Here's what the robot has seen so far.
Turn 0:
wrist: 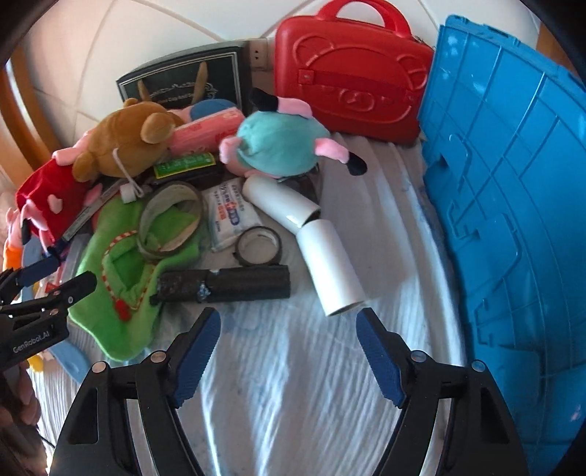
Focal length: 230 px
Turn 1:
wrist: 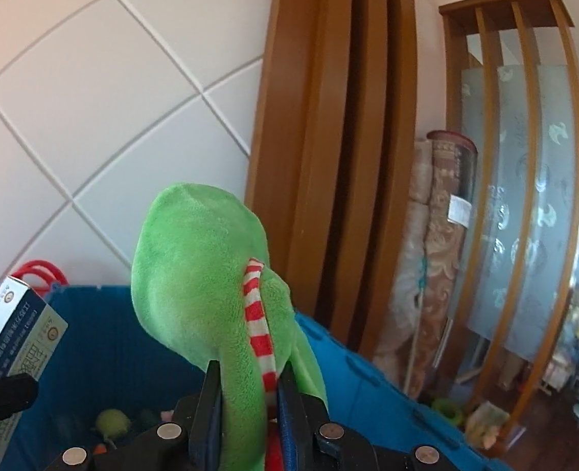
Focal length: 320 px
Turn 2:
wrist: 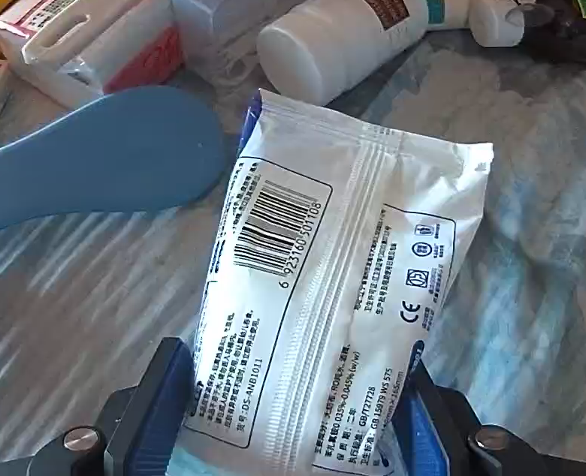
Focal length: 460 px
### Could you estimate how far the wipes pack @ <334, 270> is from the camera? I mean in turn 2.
10.8 centimeters

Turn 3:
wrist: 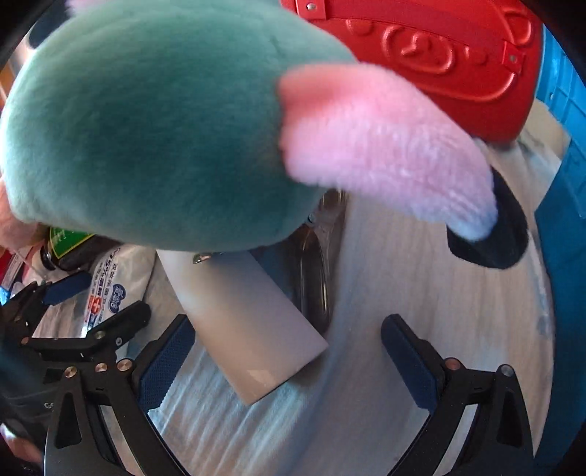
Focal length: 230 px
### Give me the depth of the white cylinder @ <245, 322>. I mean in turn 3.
8.1 centimeters

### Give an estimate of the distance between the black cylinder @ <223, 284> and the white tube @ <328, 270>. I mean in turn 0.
10.4 centimeters

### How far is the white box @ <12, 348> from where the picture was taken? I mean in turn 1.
9.1 centimeters

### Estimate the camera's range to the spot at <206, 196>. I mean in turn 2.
18.2 centimeters

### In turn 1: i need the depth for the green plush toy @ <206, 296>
11.0 centimeters

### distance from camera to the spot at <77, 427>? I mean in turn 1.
36.1 centimeters

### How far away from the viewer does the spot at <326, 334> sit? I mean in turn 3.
10.5 centimeters

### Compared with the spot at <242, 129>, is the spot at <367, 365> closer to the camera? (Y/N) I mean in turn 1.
Y

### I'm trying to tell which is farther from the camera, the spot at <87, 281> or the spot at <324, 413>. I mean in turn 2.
the spot at <87, 281>

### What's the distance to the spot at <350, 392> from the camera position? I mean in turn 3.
9.0 centimeters

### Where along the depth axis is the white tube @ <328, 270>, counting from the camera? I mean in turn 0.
22.1 centimeters

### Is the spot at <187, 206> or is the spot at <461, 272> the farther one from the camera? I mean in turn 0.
the spot at <187, 206>

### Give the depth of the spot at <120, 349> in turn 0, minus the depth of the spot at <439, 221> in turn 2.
6.6 centimeters

